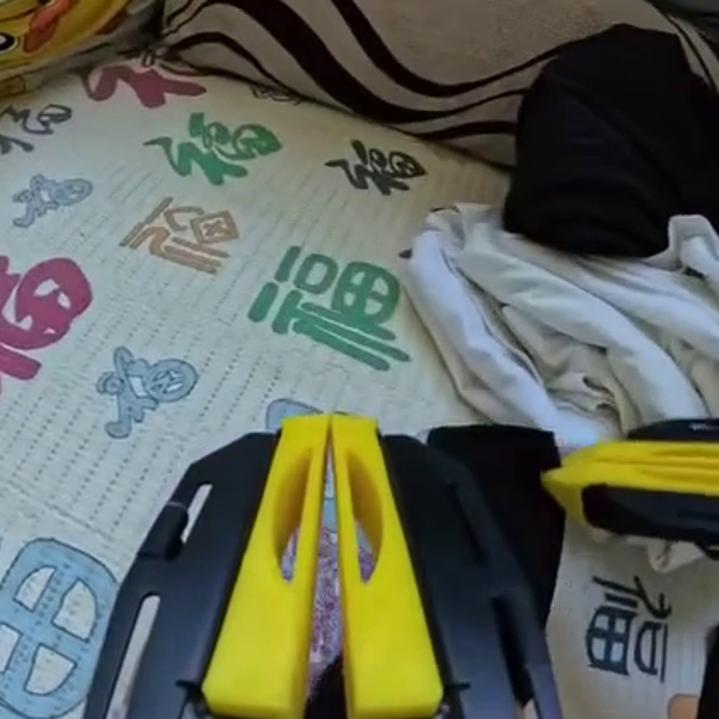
The camera's distance to the surface at (476, 360) is greater than its distance to the surface at (699, 370) by 5.2 centimetres.
The camera's distance to the surface at (55, 215) is greater than its distance to the surface at (678, 661) by 10.1 centimetres.
The camera's distance to the surface at (203, 101) is greater than its distance to the surface at (392, 310) by 12.1 centimetres.
In camera coordinates, the surface at (418, 489) has a depth of 9.5 centimetres.
A straight line from the surface at (55, 215) to the surface at (678, 661) would be 46.8 centimetres long.
